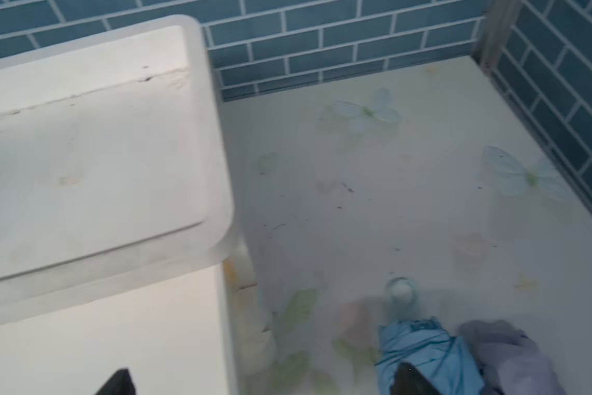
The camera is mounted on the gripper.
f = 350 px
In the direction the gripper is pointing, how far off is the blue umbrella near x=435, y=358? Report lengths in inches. 5.9 in
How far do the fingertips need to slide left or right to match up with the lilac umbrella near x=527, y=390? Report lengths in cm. Right: 23.7 cm
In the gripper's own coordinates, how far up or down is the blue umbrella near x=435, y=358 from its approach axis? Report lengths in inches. Down: 7.2 in
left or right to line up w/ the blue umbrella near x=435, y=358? Right
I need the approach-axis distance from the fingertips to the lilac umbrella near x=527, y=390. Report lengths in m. 0.135 m
